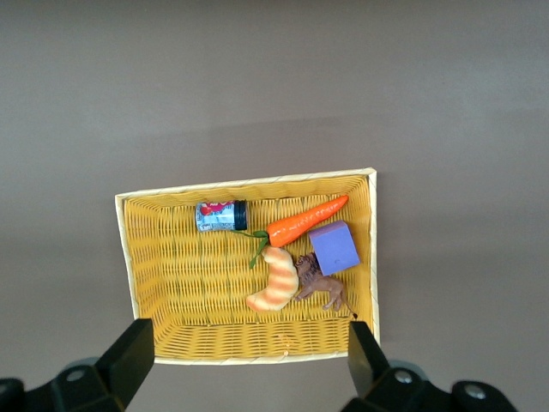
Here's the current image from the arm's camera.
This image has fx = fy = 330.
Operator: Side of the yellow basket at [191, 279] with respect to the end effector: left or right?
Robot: Hmm, left.
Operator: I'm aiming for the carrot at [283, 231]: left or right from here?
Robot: I'm going with right.
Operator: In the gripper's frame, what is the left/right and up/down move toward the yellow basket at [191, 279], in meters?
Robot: Move the gripper 0.132m left and 0.111m down.
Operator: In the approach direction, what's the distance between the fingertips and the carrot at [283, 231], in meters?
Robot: Close to 0.357m.
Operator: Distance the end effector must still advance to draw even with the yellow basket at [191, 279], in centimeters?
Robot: Around 39.9cm forward.
